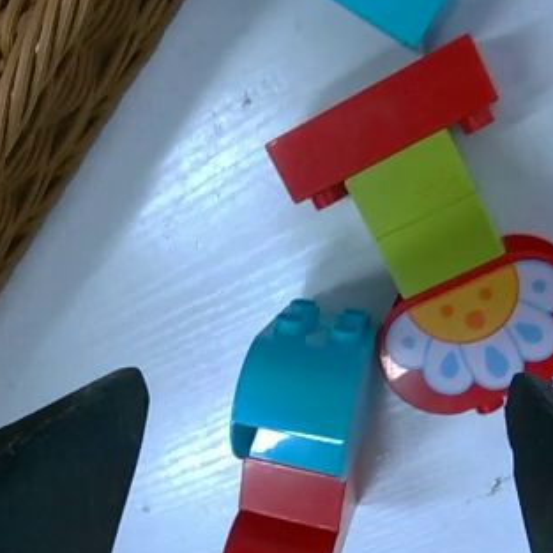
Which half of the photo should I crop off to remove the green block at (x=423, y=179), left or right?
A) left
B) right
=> B)
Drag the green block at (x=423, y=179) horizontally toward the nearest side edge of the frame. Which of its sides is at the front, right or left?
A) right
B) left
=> A)
